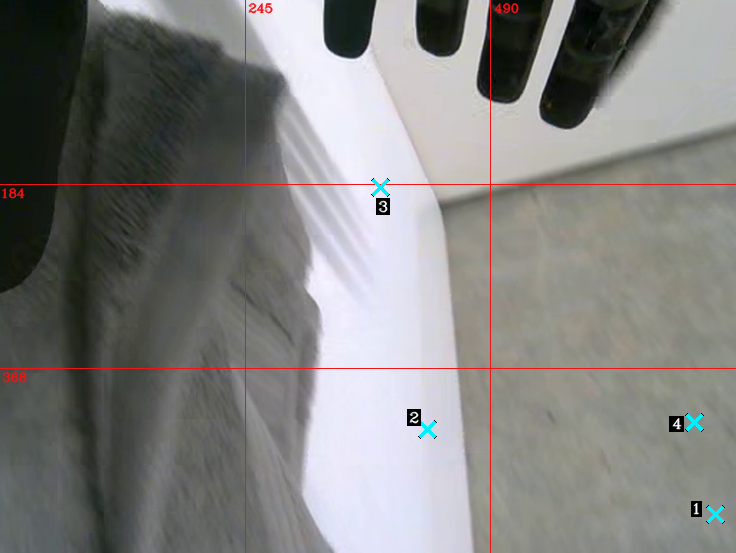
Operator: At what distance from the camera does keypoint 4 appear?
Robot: 59.2 centimetres.
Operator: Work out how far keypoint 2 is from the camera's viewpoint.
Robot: 54.1 centimetres.
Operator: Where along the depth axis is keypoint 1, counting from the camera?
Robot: 54.4 centimetres.
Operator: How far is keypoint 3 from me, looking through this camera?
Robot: 57.2 centimetres.
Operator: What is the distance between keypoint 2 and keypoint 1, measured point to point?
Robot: 27.1 centimetres.
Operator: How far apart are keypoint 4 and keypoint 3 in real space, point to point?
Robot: 39.2 centimetres.
